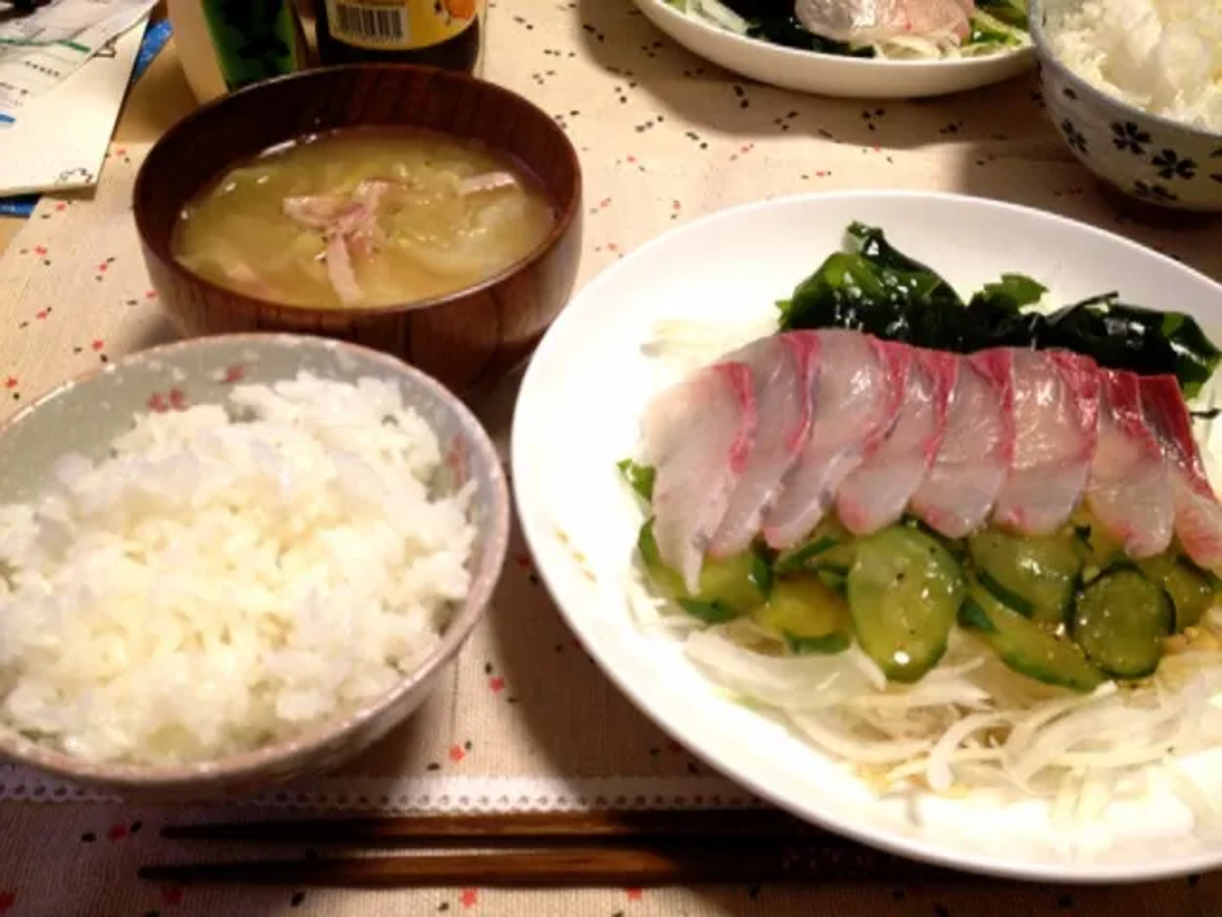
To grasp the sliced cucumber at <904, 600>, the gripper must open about 0.027 m.
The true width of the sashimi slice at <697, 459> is 0.026 m.
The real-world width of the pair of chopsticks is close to 0.016 m.
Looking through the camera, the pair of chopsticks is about 0.391 m away.
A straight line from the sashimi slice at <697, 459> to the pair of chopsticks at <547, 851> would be 0.106 m long.
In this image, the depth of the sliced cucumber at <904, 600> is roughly 0.401 m.
